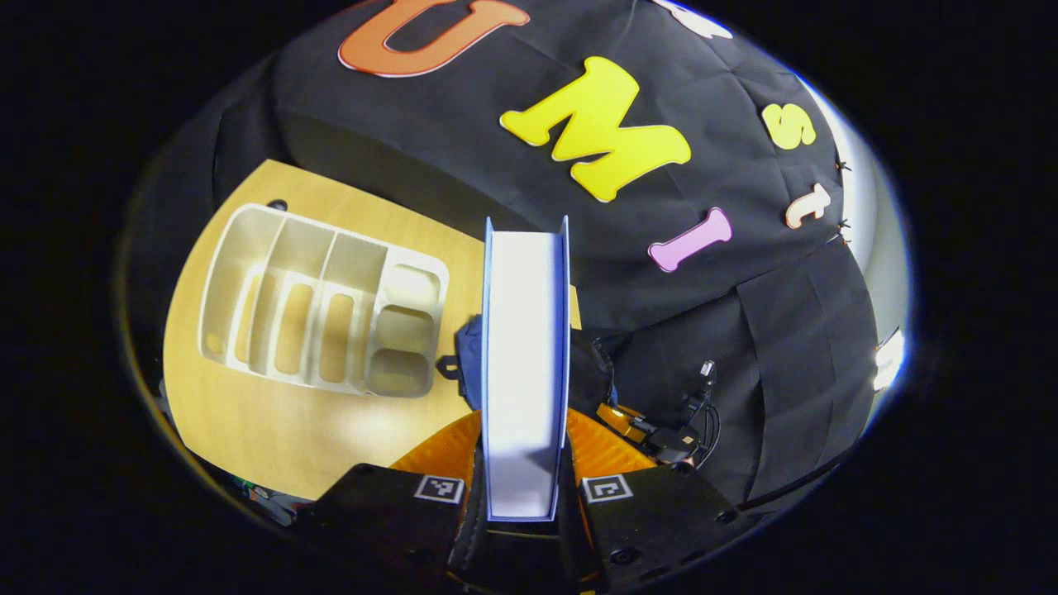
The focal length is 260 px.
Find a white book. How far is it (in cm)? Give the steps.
Pixel: (526, 257)
Opposite edges: (482, 369), (568, 369)
Apparent size = 568 - 482 = 86 px
Physical size: about 3.9 cm
Depth = focal length * physical size / apparent size = 260 * 3.9 / 86 = 11.8 cm
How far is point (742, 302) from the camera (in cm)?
75.4
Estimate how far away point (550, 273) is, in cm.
12.5
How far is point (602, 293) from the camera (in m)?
0.912
